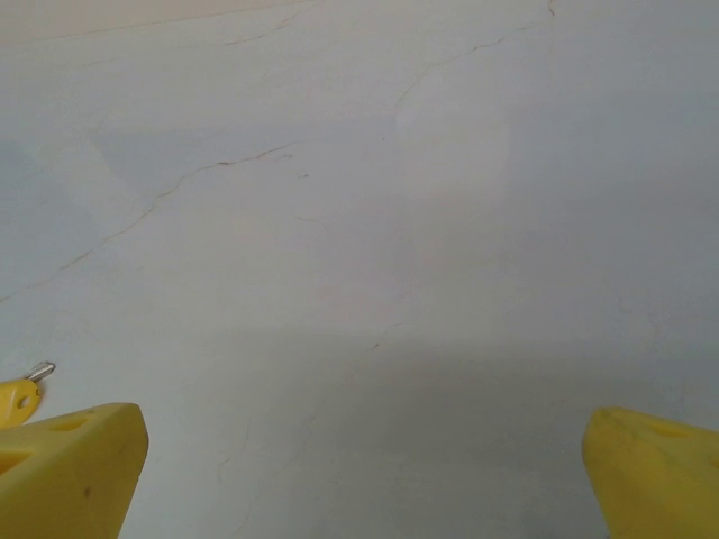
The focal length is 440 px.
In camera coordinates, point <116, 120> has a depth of 33.6 centimeters.
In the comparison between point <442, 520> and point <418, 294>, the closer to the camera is point <442, 520>.
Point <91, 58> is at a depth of 41.9 centimeters.
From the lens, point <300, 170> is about 25.7 centimeters away.
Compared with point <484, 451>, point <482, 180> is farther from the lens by 7.7 centimeters.
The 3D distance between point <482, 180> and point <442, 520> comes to 15.7 centimeters.
